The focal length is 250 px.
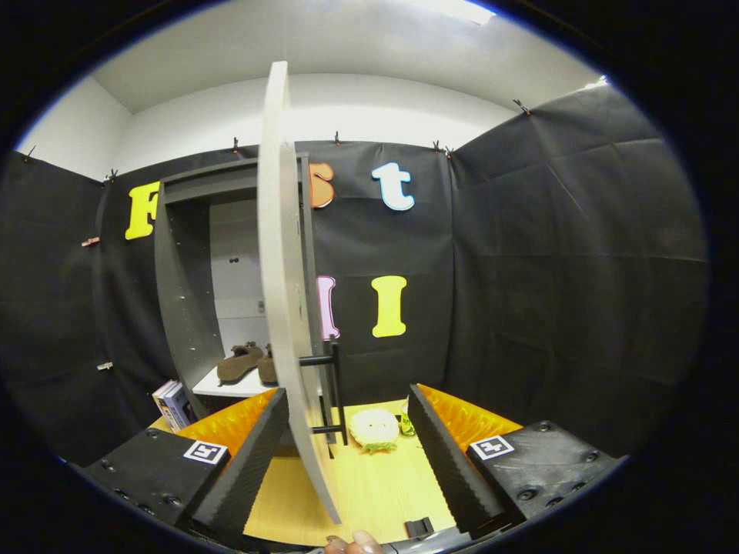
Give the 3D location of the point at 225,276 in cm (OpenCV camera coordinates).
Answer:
(-48.2, -0.6, 74.9)

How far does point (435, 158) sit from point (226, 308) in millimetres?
1276

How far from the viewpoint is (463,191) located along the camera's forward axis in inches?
44.63

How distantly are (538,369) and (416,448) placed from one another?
54.1 centimetres

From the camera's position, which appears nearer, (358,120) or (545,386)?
(545,386)

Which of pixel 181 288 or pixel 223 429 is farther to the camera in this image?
pixel 181 288

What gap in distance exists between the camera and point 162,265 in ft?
1.496

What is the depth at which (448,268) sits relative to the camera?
1217 millimetres

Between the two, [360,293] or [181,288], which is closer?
[181,288]

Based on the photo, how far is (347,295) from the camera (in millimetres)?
1112

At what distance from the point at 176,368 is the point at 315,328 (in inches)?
15.62

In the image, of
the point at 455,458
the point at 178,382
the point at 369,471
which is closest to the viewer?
the point at 455,458

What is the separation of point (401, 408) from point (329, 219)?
0.963 metres

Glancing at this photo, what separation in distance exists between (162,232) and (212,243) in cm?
27.6

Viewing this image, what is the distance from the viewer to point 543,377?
2.261 ft

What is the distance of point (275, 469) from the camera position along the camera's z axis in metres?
0.491

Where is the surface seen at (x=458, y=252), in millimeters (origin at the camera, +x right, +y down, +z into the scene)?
(445, -141, 1204)

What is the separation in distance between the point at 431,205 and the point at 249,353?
3.558 feet

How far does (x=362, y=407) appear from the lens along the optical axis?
89.7 cm

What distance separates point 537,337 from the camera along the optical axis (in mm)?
754

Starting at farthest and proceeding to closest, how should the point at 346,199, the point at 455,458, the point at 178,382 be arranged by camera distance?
1. the point at 346,199
2. the point at 178,382
3. the point at 455,458

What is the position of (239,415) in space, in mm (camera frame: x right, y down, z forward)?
(-65, 82, 98)

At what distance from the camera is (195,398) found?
0.490 metres
